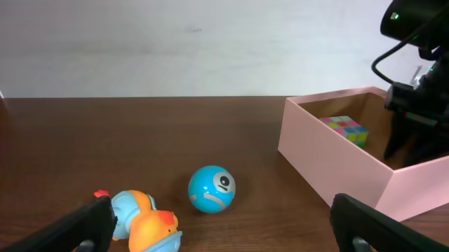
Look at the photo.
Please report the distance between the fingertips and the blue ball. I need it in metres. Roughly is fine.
Approximately 0.17m.

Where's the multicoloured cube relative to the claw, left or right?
Right.

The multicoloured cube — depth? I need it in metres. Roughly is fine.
Approximately 0.38m.

